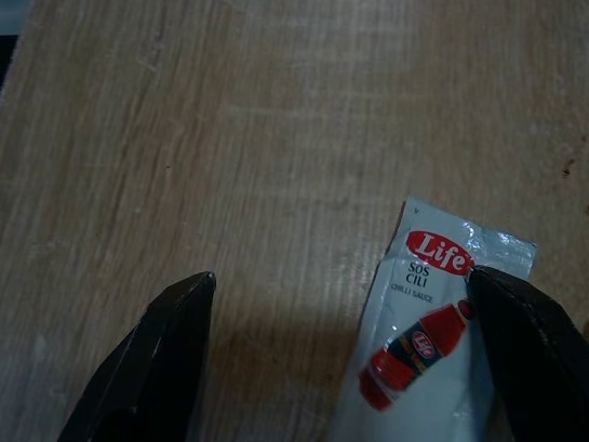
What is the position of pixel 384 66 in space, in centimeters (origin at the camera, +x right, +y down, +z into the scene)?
(3.0, -5.2, 14.6)

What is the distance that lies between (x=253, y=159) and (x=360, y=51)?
0.054 m

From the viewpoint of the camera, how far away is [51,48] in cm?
15.4

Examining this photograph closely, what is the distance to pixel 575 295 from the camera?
11.9 centimetres

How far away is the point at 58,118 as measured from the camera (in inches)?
5.71

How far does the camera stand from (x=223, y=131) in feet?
0.460

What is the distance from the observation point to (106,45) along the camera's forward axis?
0.153 m

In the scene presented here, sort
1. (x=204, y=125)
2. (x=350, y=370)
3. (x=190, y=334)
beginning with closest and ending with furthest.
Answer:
(x=190, y=334), (x=350, y=370), (x=204, y=125)

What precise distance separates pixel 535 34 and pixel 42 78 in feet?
0.558

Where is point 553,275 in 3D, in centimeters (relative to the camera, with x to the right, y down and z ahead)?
(7.3, 1.5, 12.1)

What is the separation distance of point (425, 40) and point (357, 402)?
4.65 inches

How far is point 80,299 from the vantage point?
0.125 meters

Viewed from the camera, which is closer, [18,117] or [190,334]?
[190,334]

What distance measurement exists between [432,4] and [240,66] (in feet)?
0.237

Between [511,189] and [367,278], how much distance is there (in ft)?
0.171

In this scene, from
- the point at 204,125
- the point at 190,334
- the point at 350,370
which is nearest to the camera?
the point at 190,334

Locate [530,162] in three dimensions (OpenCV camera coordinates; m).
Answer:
(0.073, -0.018, 0.132)

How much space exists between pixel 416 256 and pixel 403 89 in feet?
0.195

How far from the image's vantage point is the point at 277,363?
0.116m

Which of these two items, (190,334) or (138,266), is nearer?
(190,334)

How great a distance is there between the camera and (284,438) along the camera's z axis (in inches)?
4.31

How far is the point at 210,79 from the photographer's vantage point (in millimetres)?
147
